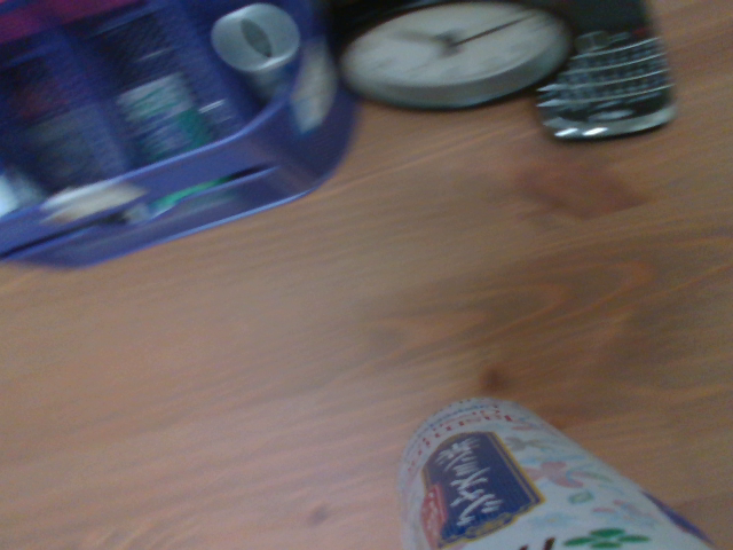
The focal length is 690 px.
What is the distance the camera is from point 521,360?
358 mm

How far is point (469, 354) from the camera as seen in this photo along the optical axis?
360 mm

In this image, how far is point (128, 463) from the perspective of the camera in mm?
383

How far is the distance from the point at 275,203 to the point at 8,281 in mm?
164

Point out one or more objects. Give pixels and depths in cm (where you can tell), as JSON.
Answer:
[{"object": "can", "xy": [521, 482]}, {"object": "blue-purple organiser", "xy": [173, 138]}, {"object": "small phone", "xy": [606, 84], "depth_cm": 35.1}, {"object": "black alarm clock", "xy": [452, 52]}]

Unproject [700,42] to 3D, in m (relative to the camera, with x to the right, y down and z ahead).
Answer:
(0.165, -0.112, 0.348)

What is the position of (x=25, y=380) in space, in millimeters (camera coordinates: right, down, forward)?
(-193, 64, 395)

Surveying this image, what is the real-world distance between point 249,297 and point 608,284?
0.189m

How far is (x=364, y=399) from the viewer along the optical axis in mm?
367

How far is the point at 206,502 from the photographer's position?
1.232 ft

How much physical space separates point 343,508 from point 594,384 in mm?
144

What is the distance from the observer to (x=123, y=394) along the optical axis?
387mm

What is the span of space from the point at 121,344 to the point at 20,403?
68mm

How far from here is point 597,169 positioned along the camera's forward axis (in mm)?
356

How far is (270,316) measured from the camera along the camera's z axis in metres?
0.379
